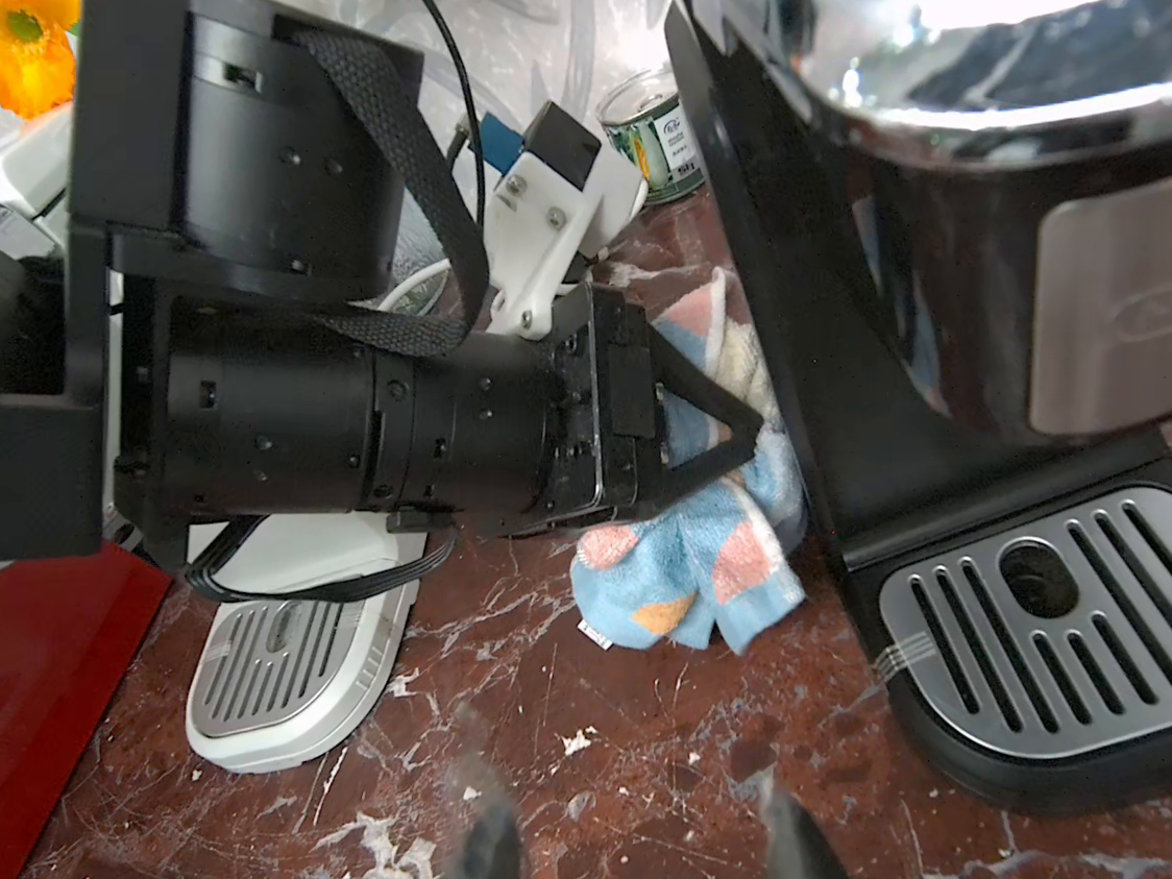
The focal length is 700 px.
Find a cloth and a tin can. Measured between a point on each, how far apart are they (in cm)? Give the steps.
Cloth: at (691, 572), depth ≈ 25.6 cm
Tin can: at (642, 117), depth ≈ 48.0 cm
Gap in the image plane ≈ 24.9 cm
Depth gap = 48.0 − 25.6 = 22.4 cm
Distance = √(gap in the image plane² + depth gap²) = √(24.9² + 22.4²) = 33.5 cm
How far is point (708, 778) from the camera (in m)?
0.262
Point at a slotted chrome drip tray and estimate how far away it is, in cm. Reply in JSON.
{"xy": [1073, 633], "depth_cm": 22.4}
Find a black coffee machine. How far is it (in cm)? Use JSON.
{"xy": [1073, 51], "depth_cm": 6.8}
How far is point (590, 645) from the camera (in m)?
0.316
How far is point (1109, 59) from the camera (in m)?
0.067
